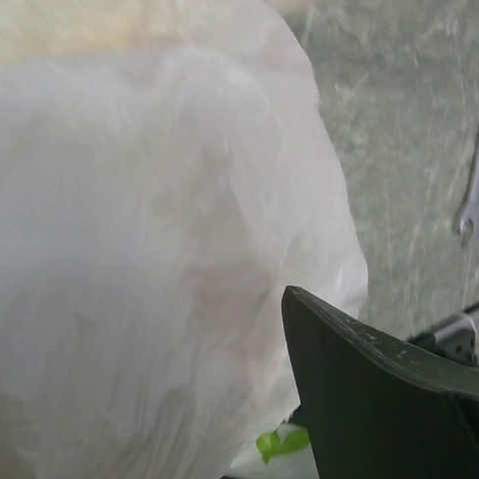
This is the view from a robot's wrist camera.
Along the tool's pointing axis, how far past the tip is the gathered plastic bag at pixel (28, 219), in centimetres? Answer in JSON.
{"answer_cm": 5.1}

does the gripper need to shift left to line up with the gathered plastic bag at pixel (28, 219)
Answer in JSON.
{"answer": true}

